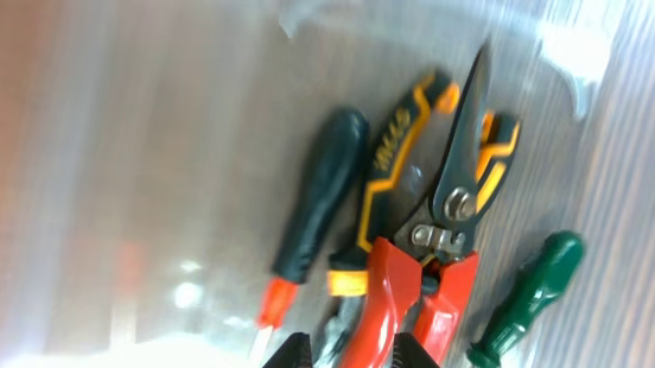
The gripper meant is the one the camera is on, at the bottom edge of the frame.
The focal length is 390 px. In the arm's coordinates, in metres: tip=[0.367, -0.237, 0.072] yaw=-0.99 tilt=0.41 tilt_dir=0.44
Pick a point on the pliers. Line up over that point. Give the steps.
Pliers: pixel (421, 259)
Where the gripper would land: (344, 290)
Offset right in the picture ≈ 0.030 m
Offset up in the picture ≈ 0.014 m
Picture right, in the arm's axes = (cos(yaw), sin(yaw)) = (cos(-0.99), sin(-0.99)) = (0.549, -0.836)
Picture up, in the arm's axes = (-sin(yaw), cos(yaw)) = (0.836, 0.549)
Move = offset right * picture right + offset up * picture up = 0.030 * (0.549, -0.836) + 0.014 * (0.836, 0.549) = (0.028, -0.017) m
New position = tip + move = (0.367, -0.237) + (0.028, -0.017) = (0.395, -0.254) m
Length of the move = sqrt(0.028^2 + (-0.017)^2) = 0.033 m
Lined up to begin with (within 0.02 m)? 0.033 >= 0.02, so no
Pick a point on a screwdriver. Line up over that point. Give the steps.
Screwdriver: pixel (546, 272)
Where the gripper would land: (344, 290)
Offset right in the picture ≈ 0.086 m
Offset up in the picture ≈ 0.006 m
Picture right, in the arm's axes = (cos(yaw), sin(yaw)) = (cos(-0.99), sin(-0.99)) = (0.549, -0.836)
Picture up, in the arm's axes = (-sin(yaw), cos(yaw)) = (0.836, 0.549)
Move = offset right * picture right + offset up * picture up = 0.086 * (0.549, -0.836) + 0.006 * (0.836, 0.549) = (0.052, -0.069) m
New position = tip + move = (0.367, -0.237) + (0.052, -0.069) = (0.419, -0.306) m
Length of the move = sqrt(0.052^2 + (-0.069)^2) = 0.086 m
Lined up to begin with (within 0.02 m)? 0.086 >= 0.02, so no
